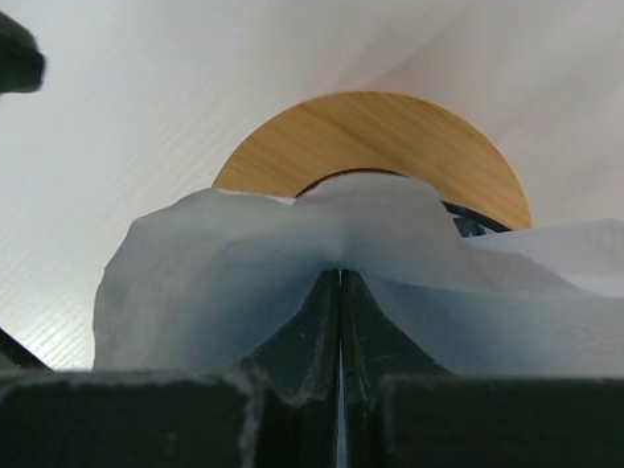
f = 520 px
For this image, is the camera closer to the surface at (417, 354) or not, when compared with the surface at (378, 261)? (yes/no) yes
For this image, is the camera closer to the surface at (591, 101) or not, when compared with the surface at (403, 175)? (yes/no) no
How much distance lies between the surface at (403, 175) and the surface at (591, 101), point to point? 7.5 inches
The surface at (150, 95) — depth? 12.1 inches
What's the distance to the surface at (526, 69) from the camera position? 11.4 inches
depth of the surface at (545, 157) 12.0 inches
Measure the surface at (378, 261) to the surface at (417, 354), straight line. 2.1 inches
